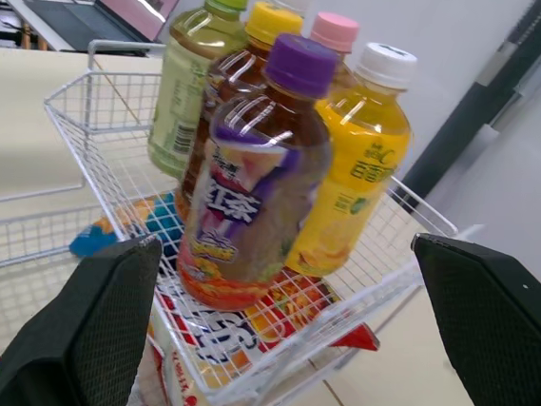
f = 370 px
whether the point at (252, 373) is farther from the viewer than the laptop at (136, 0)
Nope
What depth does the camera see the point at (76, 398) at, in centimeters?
5.8 centimeters
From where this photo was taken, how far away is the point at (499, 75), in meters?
0.653 meters
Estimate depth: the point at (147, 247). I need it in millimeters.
92 millimeters
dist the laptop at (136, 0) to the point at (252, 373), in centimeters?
126.3 centimeters
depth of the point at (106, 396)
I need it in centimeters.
6.7 centimeters
